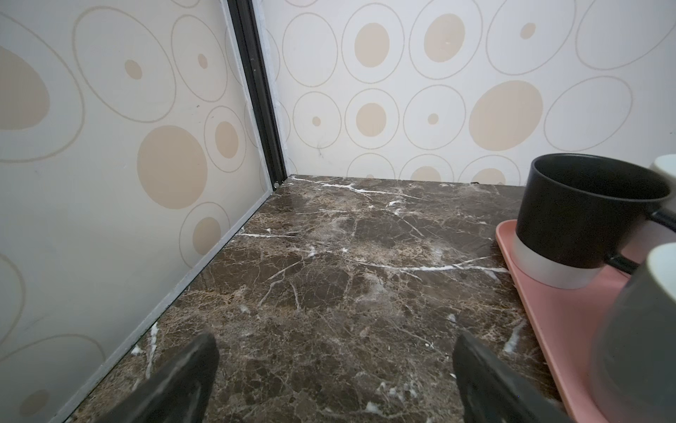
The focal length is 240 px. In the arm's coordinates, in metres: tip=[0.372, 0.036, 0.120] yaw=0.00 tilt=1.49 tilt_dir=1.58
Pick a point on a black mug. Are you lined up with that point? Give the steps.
Black mug: pixel (590, 197)
Where the gripper would land if lowered vertically: below the image
Gap right in the image ≈ 0.195 m
Gap up in the image ≈ 0.104 m
Image right, in the arm's axes = (cos(yaw), sin(yaw)) = (cos(0.00), sin(0.00)) = (1.000, 0.000)
Image up, in the arm's axes = (-sin(yaw), cos(yaw)) = (0.000, 1.000)
Move = gap right × image right + gap up × image up = 0.195 × (1.000, 0.000) + 0.104 × (0.000, 1.000) = (0.195, 0.104) m
Goal = tip + move = (0.372, 0.036) + (0.195, 0.104) = (0.567, 0.140) m
Distance to move = √(0.195² + 0.104²) = 0.221 m
Lined up (within 0.02 m)? 0.221 ≥ 0.02, so no
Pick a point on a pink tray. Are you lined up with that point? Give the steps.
Pink tray: pixel (564, 313)
Where the gripper would land if lowered vertically: below the image
Gap right in the image ≈ 0.200 m
Gap up in the image ≈ 0.082 m
Image right, in the arm's axes = (cos(yaw), sin(yaw)) = (cos(0.00), sin(0.00)) = (1.000, 0.000)
Image up, in the arm's axes = (-sin(yaw), cos(yaw)) = (0.000, 1.000)
Move = gap right × image right + gap up × image up = 0.200 × (1.000, 0.000) + 0.082 × (0.000, 1.000) = (0.200, 0.082) m
Goal = tip + move = (0.372, 0.036) + (0.200, 0.082) = (0.572, 0.118) m
Distance to move = √(0.200² + 0.082²) = 0.216 m
Lined up (within 0.02 m)? 0.216 ≥ 0.02, so no
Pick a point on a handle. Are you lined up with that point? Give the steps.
Handle: pixel (613, 260)
Where the gripper would land if lowered vertically: below the image
Gap right in the image ≈ 0.235 m
Gap up in the image ≈ 0.096 m
Image right, in the arm's axes = (cos(yaw), sin(yaw)) = (cos(0.00), sin(0.00)) = (1.000, 0.000)
Image up, in the arm's axes = (-sin(yaw), cos(yaw)) = (0.000, 1.000)
Move = gap right × image right + gap up × image up = 0.235 × (1.000, 0.000) + 0.096 × (0.000, 1.000) = (0.235, 0.096) m
Goal = tip + move = (0.372, 0.036) + (0.235, 0.096) = (0.607, 0.132) m
Distance to move = √(0.235² + 0.096²) = 0.254 m
Lined up (within 0.02 m)? 0.254 ≥ 0.02, so no
